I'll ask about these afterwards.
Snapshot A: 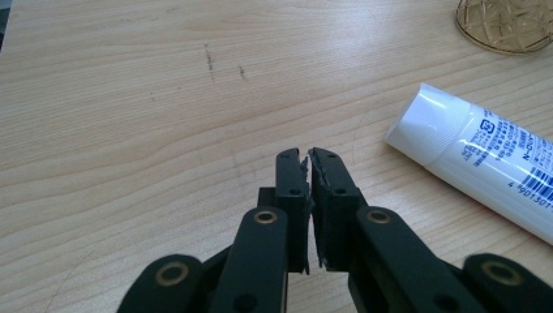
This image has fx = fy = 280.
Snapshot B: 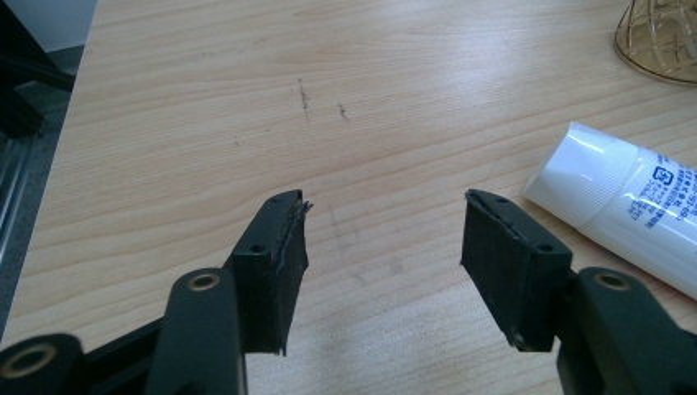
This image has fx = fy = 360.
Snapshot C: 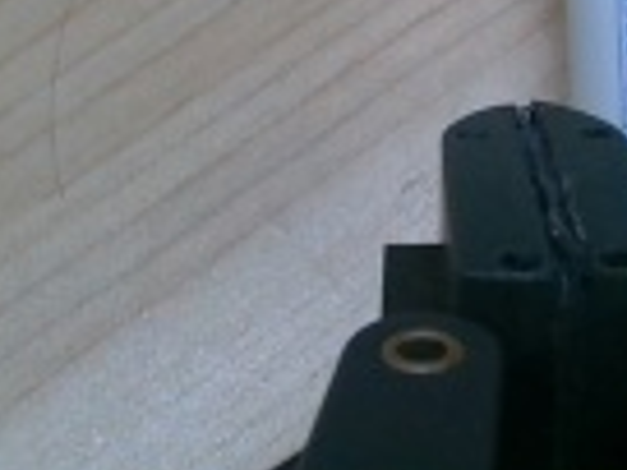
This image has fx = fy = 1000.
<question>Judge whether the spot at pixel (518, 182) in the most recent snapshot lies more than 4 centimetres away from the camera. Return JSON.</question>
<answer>{"estimate": true}</answer>
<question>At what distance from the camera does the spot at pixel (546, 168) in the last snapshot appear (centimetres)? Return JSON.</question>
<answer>{"estimate_cm": 9.2}</answer>
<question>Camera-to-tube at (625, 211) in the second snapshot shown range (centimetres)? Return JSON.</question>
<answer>{"estimate_cm": 12.6}</answer>
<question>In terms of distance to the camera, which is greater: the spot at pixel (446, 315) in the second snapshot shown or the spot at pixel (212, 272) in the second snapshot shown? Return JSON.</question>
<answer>{"estimate": "spot at pixel (446, 315) in the second snapshot shown"}</answer>
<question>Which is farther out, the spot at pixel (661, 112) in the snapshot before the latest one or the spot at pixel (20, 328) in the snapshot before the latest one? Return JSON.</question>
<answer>{"estimate": "spot at pixel (661, 112) in the snapshot before the latest one"}</answer>
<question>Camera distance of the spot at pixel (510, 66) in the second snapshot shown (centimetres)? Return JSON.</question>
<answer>{"estimate_cm": 22.2}</answer>
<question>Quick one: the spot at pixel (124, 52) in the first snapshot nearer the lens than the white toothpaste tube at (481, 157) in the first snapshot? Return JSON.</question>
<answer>{"estimate": false}</answer>
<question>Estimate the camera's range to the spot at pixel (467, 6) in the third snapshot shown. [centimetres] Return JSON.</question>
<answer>{"estimate_cm": 14.1}</answer>
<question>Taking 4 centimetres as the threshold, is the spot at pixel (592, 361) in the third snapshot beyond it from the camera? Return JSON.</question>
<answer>{"estimate": true}</answer>
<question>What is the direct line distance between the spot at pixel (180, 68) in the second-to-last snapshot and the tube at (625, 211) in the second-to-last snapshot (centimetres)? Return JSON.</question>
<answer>{"estimate_cm": 26.4}</answer>
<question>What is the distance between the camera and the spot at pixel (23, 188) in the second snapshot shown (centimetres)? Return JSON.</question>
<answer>{"estimate_cm": 100.1}</answer>
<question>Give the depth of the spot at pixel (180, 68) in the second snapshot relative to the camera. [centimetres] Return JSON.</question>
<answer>{"estimate_cm": 24.5}</answer>
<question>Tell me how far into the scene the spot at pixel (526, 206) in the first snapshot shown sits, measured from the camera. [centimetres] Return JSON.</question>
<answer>{"estimate_cm": 12.8}</answer>
